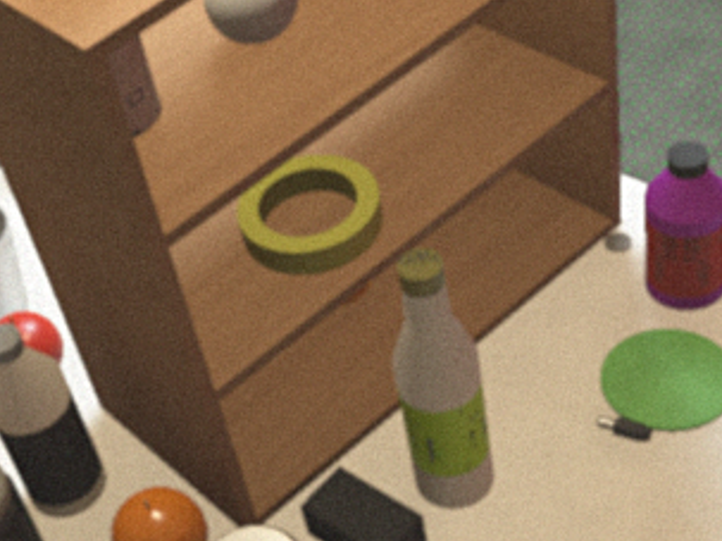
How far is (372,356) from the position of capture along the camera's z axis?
1.20 metres

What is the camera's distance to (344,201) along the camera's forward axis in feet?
3.67

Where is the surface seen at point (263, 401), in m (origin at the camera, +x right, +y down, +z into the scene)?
(-0.081, 0.107, 1.186)

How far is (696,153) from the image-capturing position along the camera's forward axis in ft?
3.71

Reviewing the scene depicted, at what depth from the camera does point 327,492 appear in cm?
108.1

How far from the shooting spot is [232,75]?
100.0 centimetres

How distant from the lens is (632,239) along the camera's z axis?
4.172ft

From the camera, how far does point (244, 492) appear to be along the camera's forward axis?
1.07m

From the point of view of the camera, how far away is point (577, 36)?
1.17m

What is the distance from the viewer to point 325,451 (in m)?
1.14
